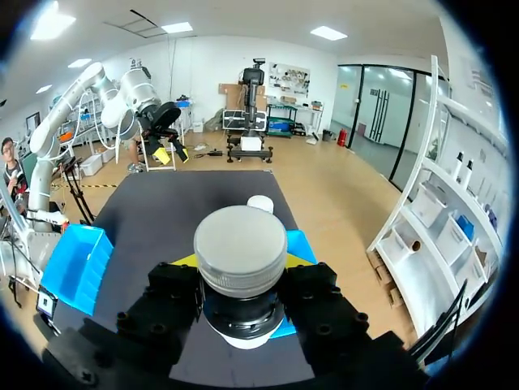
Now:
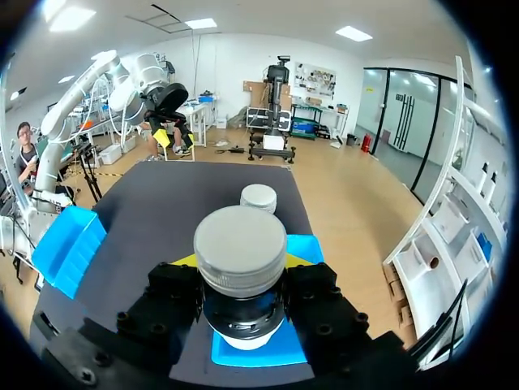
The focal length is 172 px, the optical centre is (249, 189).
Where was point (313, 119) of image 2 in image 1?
[288, 117]
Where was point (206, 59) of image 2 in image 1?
[181, 64]
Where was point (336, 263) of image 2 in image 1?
[322, 254]
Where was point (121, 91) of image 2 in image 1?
[112, 107]
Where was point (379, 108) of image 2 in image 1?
[353, 103]
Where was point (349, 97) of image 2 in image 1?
[323, 94]
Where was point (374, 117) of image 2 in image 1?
[349, 112]
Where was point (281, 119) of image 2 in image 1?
[257, 119]
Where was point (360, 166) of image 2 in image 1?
[337, 161]
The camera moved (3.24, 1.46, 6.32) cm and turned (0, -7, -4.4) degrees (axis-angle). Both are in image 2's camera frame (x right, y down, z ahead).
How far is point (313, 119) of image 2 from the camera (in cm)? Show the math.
In image 1: (288, 117)
Lens distortion: too large to triangulate
Depth by eye ~ 375.6 cm
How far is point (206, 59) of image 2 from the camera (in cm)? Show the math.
In image 1: (181, 64)
Lens distortion: too large to triangulate
Depth by eye ~ 317.7 cm
